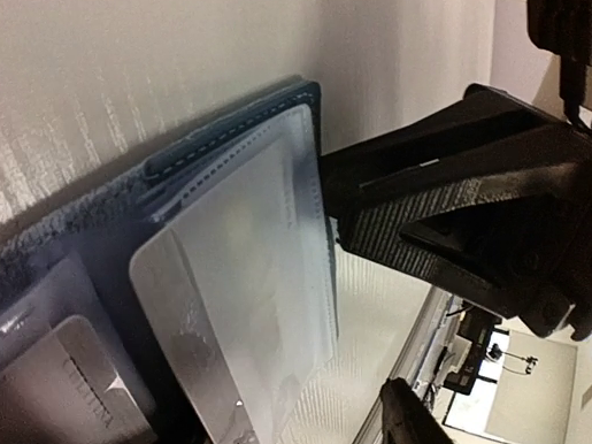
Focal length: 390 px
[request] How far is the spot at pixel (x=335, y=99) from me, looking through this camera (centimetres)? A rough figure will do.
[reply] 12
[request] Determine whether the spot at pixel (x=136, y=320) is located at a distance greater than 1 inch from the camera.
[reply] Yes.
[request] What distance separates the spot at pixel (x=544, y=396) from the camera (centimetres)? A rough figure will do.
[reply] 410
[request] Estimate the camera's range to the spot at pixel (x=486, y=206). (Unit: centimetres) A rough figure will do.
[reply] 12
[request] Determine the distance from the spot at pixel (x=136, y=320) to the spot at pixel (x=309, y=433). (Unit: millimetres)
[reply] 157
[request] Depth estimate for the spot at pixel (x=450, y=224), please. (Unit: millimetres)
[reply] 122
